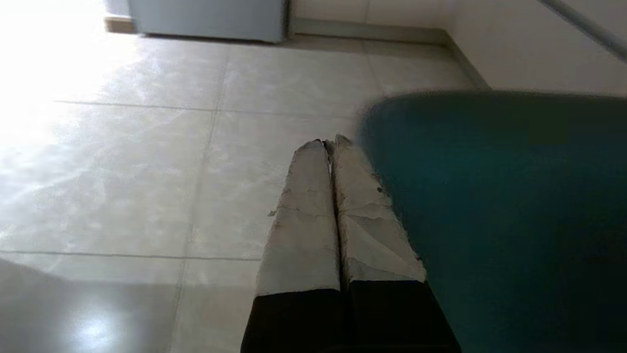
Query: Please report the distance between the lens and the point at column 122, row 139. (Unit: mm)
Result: I'd say 1149 mm.
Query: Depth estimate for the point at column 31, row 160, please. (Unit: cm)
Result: It's roughly 103.3 cm from the lens.
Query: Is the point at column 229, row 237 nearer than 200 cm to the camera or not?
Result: yes
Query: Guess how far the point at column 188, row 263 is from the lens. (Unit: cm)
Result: Estimated at 87.3 cm.
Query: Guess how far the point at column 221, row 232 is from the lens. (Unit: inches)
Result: Estimated at 37.5 in.
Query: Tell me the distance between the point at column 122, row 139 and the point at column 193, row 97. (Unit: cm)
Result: Around 31.0 cm, point to point.
